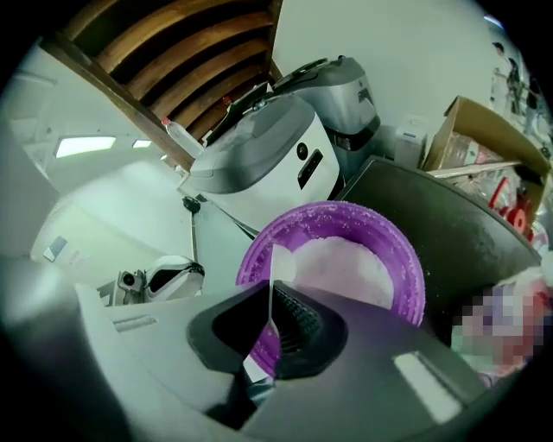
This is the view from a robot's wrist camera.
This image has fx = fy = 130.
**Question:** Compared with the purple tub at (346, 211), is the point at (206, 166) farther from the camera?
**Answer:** yes

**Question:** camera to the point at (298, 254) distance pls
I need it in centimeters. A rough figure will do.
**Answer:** 19 cm from the camera.

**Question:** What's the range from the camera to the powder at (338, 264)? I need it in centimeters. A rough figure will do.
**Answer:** Roughly 16 cm from the viewpoint.

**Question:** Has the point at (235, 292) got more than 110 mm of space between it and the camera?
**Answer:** no

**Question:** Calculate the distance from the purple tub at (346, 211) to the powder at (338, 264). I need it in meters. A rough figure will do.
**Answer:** The distance is about 0.08 m.

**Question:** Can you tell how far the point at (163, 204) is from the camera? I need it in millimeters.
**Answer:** 2673 mm or so.

